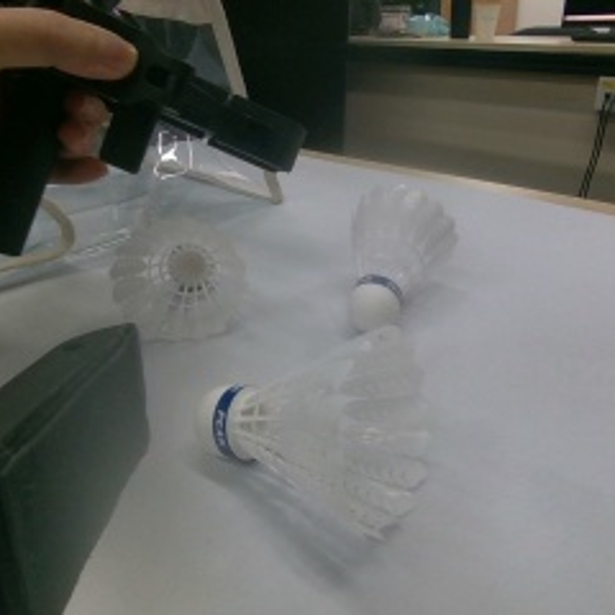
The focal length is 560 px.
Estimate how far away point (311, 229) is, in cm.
42.0
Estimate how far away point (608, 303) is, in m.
0.309
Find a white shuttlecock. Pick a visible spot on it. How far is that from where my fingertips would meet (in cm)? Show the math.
Where the fingertips would meet: pixel (399, 339), depth ~ 11.2 cm
White shuttlecock: pixel (403, 226), depth ~ 29.3 cm
Ahead = object depth - fingertip depth = 29.3 - 11.2 = 18.1 cm
Right of the fingertips ~ 1.6 cm
Down from the fingertips ~ -4.8 cm
Total distance = sqrt(ahead**2 + right**2 + down**2) = sqrt(18.1**2 + 1.6**2 + (-4.8)**2) = 18.8 cm
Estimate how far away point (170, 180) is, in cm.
53.8
